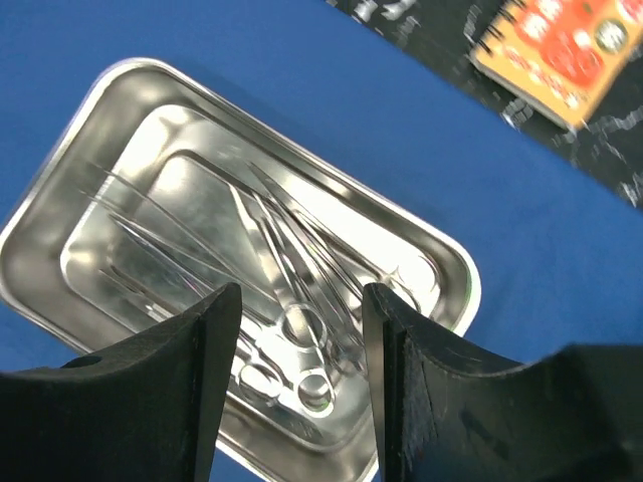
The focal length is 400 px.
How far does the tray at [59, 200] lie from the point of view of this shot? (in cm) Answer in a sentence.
The z-distance from the camera to the tray at [59, 200] is 23.4 centimeters.
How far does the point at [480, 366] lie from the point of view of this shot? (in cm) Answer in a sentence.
The z-distance from the camera to the point at [480, 366] is 6.7 centimeters.
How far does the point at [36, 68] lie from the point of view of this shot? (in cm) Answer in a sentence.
The z-distance from the camera to the point at [36, 68] is 26.2 centimeters.
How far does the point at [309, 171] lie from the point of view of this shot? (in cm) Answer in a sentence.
The z-distance from the camera to the point at [309, 171] is 25.0 centimeters.
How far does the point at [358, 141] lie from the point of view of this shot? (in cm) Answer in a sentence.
The z-distance from the camera to the point at [358, 141] is 25.4 centimeters.
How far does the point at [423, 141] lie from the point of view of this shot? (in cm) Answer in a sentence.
The z-distance from the camera to the point at [423, 141] is 25.2 centimeters.
